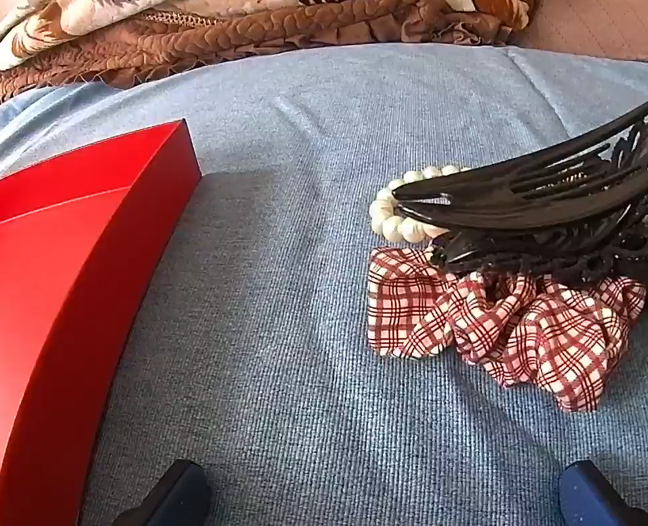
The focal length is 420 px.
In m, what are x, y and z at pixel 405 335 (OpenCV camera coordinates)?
(0.023, 0.021, 0.117)

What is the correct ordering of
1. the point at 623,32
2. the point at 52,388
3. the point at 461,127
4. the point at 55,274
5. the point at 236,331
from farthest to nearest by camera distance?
the point at 623,32 > the point at 461,127 > the point at 55,274 > the point at 236,331 > the point at 52,388

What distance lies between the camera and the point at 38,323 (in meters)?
0.157

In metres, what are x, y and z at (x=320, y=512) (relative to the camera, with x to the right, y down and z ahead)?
(-0.003, 0.062, 0.092)

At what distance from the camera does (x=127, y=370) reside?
135 mm

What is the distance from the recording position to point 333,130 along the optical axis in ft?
0.768

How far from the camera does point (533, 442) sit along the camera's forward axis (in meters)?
0.095

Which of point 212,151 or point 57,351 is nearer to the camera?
point 57,351

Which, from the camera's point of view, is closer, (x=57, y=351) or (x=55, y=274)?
(x=57, y=351)

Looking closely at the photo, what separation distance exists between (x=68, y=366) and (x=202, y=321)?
5.2cm

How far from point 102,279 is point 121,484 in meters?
0.069

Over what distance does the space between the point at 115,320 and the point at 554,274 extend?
14.6 centimetres

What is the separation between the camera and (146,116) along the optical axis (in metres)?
0.316

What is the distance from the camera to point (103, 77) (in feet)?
1.377

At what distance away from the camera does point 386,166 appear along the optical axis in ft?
0.653

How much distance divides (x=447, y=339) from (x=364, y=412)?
3.1cm

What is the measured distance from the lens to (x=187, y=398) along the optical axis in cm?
12.3

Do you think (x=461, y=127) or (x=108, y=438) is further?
(x=461, y=127)

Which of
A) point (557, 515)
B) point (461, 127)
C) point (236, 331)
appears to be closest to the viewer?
point (557, 515)

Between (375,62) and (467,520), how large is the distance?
1.094 ft

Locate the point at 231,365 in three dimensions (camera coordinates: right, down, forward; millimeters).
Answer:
(-30, 32, 130)

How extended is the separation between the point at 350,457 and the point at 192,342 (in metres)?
0.070

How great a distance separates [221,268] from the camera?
0.164 meters
